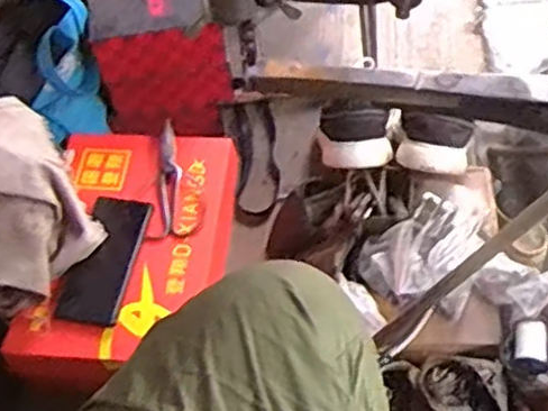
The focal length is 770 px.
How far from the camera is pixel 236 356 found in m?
0.470

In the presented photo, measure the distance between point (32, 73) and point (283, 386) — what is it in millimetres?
570

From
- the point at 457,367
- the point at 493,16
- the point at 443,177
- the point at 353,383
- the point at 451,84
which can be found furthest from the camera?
the point at 493,16

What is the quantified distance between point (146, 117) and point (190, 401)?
0.572 meters

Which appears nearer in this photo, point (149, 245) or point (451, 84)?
point (451, 84)

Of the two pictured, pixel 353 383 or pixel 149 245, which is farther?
pixel 149 245

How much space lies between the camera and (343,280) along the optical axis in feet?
2.715

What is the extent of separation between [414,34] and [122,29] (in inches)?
18.77

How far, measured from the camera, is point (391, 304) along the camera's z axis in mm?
850

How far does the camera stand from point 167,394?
1.533 ft

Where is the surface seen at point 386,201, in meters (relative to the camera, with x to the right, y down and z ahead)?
(0.131, -0.005, 0.888)

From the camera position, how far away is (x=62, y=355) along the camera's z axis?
30.91 inches

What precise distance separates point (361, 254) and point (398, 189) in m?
0.092

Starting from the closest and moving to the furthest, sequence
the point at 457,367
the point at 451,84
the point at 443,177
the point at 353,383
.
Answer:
the point at 353,383 < the point at 451,84 < the point at 457,367 < the point at 443,177

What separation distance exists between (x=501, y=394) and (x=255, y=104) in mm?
507

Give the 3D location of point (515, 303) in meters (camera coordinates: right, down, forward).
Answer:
(0.258, 0.105, 0.817)

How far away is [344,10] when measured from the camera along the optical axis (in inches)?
46.16

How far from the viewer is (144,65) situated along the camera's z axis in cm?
91.3

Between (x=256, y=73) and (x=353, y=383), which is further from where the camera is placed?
(x=256, y=73)

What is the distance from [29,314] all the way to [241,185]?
33.1 centimetres

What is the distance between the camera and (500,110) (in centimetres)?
58.3

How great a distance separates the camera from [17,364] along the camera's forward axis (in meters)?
0.794

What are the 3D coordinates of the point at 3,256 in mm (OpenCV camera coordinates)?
(-266, 50, 756)
